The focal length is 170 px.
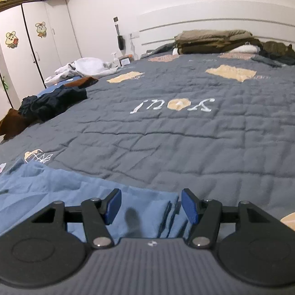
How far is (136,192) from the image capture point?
0.555ft

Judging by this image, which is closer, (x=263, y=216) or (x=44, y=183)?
(x=263, y=216)

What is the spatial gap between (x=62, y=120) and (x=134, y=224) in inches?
18.95

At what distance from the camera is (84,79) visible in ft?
2.832

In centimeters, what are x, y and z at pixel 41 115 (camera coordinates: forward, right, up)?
(57.1, -42.1, 12.9)

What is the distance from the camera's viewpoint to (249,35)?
0.930 meters

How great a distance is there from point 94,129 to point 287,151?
1.284 feet

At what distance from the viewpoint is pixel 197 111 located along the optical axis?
345 mm

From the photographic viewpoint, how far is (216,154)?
233 mm

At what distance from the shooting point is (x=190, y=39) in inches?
41.80

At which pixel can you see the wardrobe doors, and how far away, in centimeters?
(29, 47), 143.1 centimeters

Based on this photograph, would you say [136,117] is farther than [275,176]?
Yes

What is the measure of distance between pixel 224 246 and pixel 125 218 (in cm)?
11.5

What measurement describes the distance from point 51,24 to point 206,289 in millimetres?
2683

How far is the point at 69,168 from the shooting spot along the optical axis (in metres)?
0.285

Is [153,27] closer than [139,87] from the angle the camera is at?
No

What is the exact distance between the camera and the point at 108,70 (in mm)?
1026

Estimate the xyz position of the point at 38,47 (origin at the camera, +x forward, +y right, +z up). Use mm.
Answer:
(1527, -1392, 1279)
